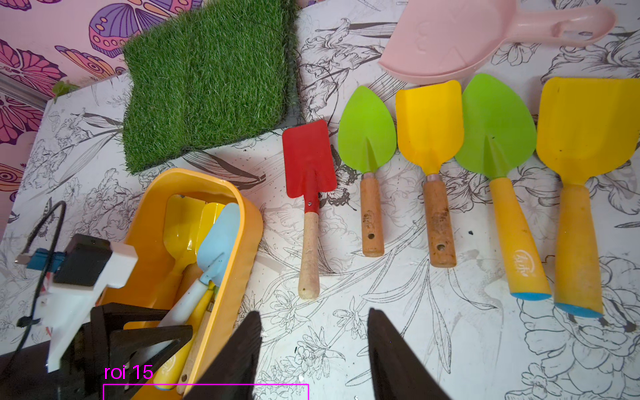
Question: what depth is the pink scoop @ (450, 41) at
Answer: About 281 mm.

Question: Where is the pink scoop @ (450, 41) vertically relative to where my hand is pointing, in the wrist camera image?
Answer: Up: 124 mm.

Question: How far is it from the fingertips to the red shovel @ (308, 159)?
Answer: About 221 mm.

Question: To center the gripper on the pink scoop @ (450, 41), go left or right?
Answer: Right.

